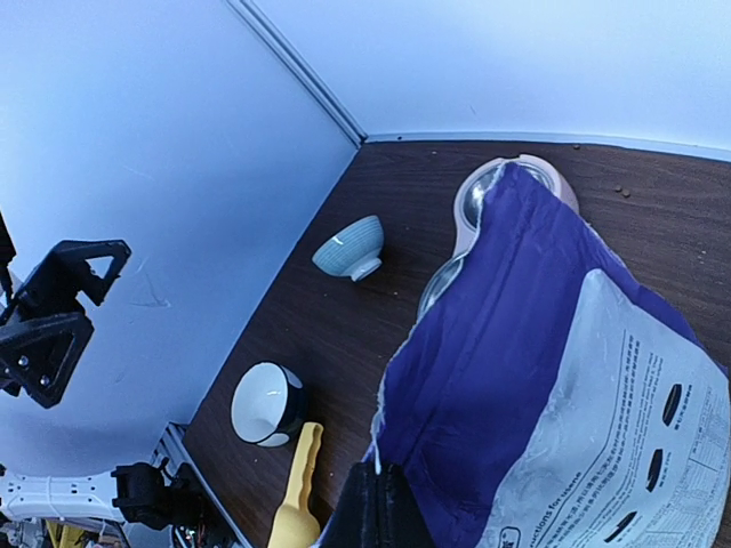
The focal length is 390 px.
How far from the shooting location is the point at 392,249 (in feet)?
1.882

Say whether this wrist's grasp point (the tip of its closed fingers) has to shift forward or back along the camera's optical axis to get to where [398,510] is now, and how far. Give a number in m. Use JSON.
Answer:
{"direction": "back", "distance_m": 0.024}

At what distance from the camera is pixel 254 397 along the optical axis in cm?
50.1

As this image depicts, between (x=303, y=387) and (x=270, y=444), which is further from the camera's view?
(x=303, y=387)

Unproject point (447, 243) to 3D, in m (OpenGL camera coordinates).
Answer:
(0.103, 0.037, -0.518)

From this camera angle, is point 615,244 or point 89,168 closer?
point 615,244

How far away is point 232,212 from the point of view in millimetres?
684

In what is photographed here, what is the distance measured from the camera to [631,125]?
415 mm

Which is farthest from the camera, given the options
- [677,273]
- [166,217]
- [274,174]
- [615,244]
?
[274,174]

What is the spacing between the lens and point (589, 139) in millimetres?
467

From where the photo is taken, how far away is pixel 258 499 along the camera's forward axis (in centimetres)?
46.0

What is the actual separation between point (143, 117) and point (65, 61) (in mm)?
172

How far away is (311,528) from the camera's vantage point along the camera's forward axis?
1.195 ft

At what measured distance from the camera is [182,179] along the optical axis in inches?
23.77

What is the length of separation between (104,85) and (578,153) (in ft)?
2.381

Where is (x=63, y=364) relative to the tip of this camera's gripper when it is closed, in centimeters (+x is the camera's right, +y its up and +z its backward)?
(-20.6, -0.8, -10.3)

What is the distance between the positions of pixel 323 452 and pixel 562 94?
0.569 m

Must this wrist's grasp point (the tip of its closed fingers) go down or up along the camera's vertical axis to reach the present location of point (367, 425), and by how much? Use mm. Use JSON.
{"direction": "down", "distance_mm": 129}

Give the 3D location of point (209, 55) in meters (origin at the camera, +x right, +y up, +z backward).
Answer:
(-0.290, 0.387, -0.579)

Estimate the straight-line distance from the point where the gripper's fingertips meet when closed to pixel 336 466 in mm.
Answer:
386

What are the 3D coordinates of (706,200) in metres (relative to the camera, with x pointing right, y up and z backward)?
(0.387, 0.082, -0.325)

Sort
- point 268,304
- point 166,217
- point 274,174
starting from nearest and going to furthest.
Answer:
point 166,217 < point 268,304 < point 274,174

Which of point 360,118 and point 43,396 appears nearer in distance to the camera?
point 43,396

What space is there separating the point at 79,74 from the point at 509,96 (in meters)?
0.670

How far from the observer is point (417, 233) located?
56.1 centimetres

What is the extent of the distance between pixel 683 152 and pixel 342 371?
21.35 inches

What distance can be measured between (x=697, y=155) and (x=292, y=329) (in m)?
0.639
